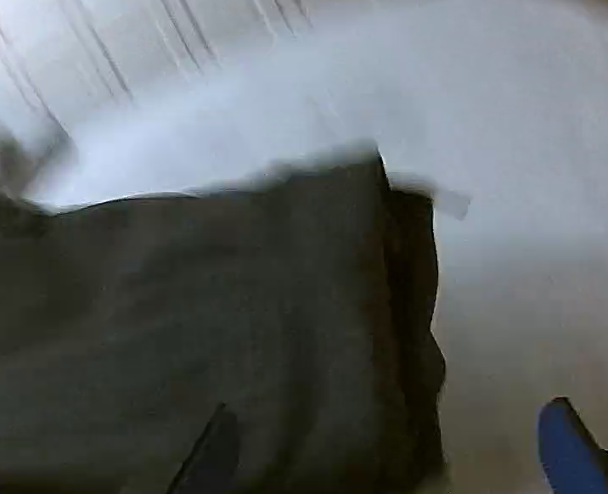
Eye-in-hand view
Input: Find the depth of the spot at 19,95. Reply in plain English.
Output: The spot at 19,95 appears at a camera distance of 86.7 inches.
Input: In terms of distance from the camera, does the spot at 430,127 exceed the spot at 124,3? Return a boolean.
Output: False
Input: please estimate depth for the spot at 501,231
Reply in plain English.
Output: The camera is separated from the spot at 501,231 by 15.0 inches.
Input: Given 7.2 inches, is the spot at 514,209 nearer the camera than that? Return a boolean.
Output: False
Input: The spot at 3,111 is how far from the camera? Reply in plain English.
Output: The spot at 3,111 lies at roughly 88.6 inches from the camera.
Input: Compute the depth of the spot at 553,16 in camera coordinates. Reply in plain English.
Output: The z-distance from the camera to the spot at 553,16 is 27.8 inches.
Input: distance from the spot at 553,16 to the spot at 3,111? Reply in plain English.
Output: The spot at 3,111 lies at a distance from the spot at 553,16 of about 97.1 inches.
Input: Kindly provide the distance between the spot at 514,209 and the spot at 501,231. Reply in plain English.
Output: Straight-line distance, the spot at 514,209 to the spot at 501,231: 1.1 inches.
